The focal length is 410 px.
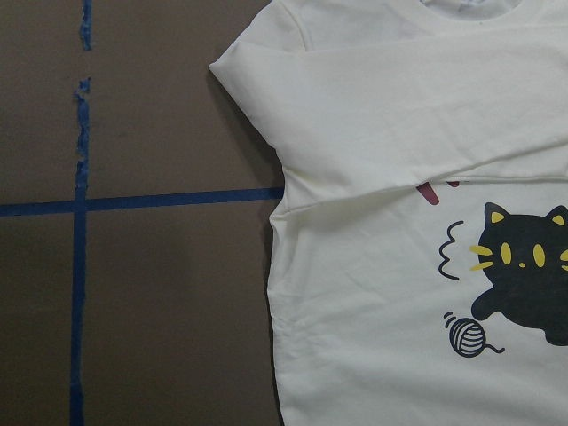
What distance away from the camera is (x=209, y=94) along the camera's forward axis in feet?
1.208

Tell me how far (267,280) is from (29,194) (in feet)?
0.669

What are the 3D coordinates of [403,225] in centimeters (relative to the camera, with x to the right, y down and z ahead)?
(10.2, 0.9, 35.5)

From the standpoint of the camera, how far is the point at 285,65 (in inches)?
15.06

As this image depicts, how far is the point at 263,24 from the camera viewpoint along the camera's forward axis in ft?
1.283

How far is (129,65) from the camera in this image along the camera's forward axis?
0.367m

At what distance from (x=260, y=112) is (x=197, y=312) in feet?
0.590

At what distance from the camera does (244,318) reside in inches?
12.80

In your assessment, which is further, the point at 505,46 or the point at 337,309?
the point at 505,46

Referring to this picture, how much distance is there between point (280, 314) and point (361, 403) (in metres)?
0.092

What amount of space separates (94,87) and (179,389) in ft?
0.858

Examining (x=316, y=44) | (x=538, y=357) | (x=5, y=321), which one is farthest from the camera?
(x=316, y=44)

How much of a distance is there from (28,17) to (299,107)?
0.257m

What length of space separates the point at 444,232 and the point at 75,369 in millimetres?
313

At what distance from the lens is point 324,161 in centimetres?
35.9

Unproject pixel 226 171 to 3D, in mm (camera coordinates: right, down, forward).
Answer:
(-49, -37, 352)

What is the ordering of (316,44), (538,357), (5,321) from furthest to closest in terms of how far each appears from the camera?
1. (316,44)
2. (538,357)
3. (5,321)

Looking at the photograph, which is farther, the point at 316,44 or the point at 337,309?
the point at 316,44

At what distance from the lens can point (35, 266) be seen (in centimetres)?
31.9

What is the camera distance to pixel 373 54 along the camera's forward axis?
0.396 metres

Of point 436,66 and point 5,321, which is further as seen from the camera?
point 436,66

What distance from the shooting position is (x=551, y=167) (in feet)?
1.257

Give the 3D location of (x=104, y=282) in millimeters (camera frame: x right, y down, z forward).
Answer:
(-140, 52, 321)
